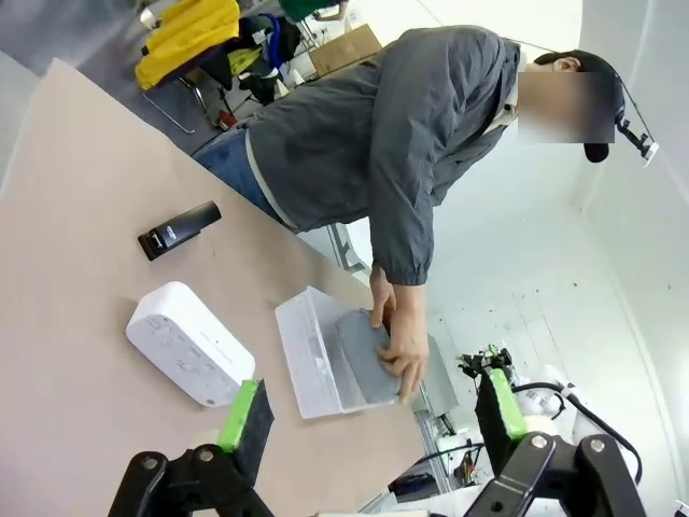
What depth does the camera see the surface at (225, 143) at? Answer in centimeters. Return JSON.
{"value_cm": 75.2}
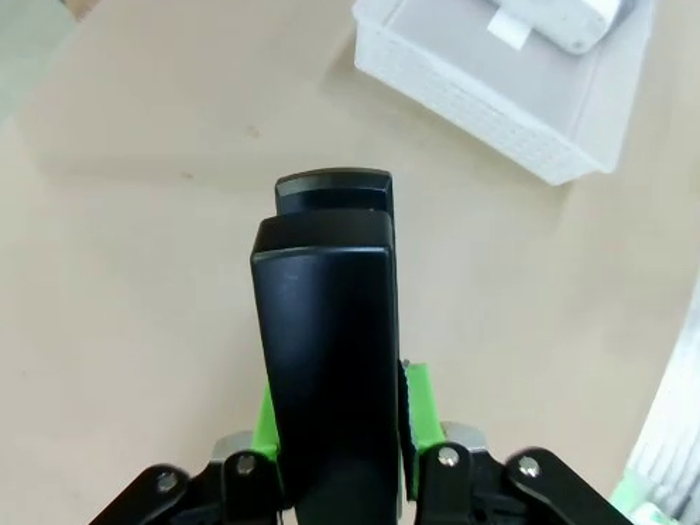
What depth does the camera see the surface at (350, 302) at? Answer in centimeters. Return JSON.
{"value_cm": 10.5}
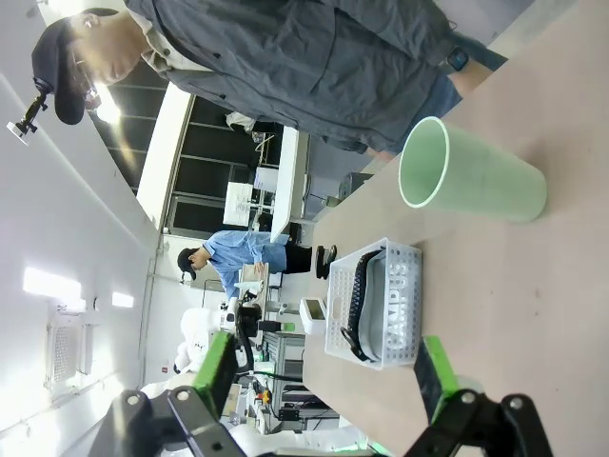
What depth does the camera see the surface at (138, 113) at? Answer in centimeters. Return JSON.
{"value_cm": 459.3}
